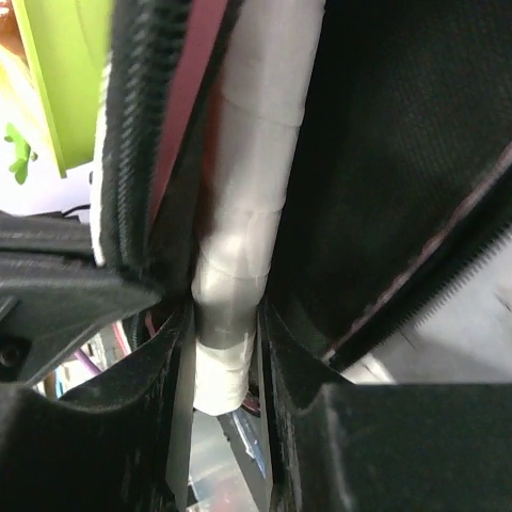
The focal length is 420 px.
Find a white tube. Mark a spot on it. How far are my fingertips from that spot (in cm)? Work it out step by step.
Where the fingertips would meet: at (228, 313), depth ≈ 14.9 cm
White tube: at (272, 45), depth ≈ 8.6 cm
Forward = object depth - fingertip depth = 8.6 - 14.9 = -6.3 cm
Right of the fingertips ≈ 1.2 cm
Down from the fingertips ≈ -6.4 cm
Distance = √(forward² + right² + down²) = √((-6.3)² + 1.2² + (-6.4)²) = 9.1 cm
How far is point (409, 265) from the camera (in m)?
0.113
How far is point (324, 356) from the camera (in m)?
0.165
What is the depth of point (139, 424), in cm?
6.3
